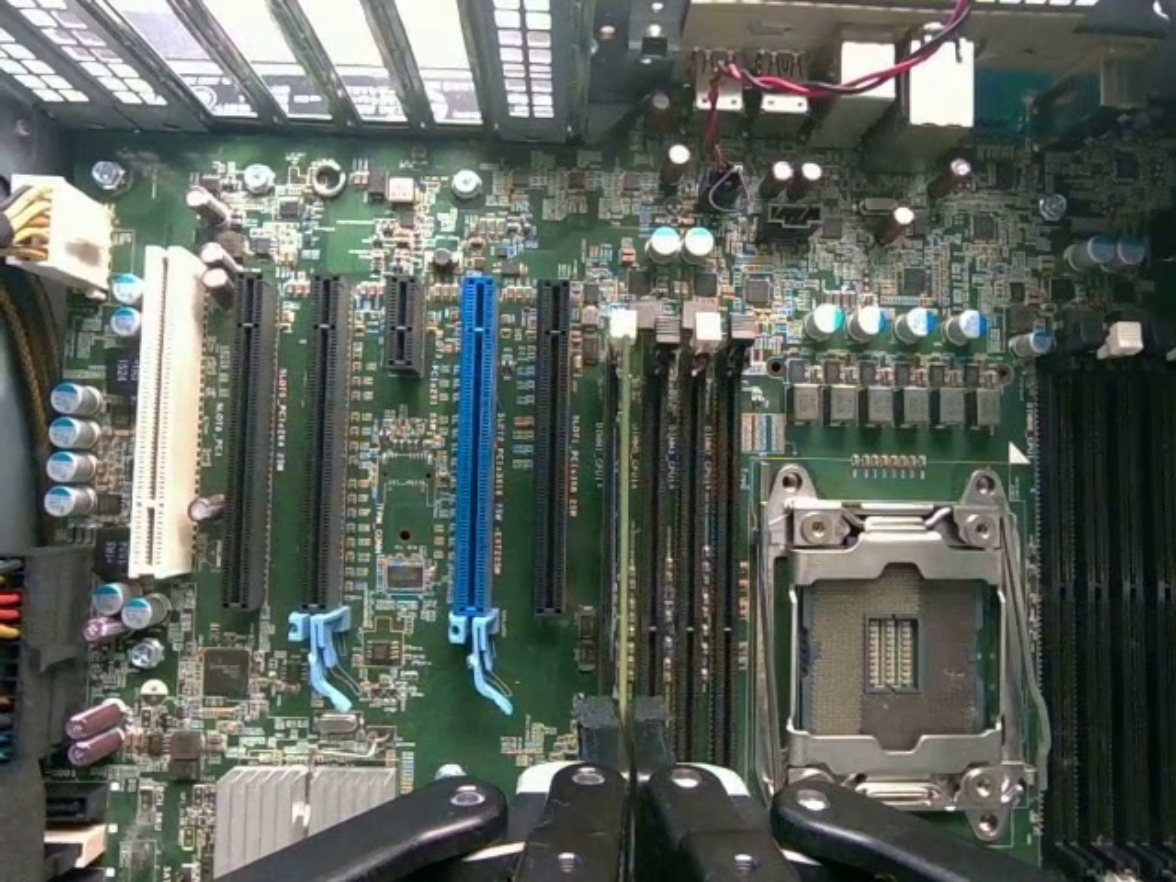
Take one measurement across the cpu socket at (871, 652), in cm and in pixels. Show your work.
Physical span ≈ 7.9 cm
Edge pixels: (754, 649), (1031, 657)
Apparent span = √((1031 − 754)² + (657 − 649)²) = 277 px
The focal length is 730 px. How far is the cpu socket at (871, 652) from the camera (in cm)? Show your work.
Distance from the camera = focal length × physical span / apparent span = 730 × 7.9 / 277 = 20.8 cm
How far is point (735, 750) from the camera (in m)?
0.20
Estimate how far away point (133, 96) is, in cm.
18.8
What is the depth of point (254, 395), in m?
0.19
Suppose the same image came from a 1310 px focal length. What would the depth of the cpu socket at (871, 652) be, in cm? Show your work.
Distance from the camera = focal length × physical span / apparent span = 1310 × 7.9 / 277 = 37.4 cm
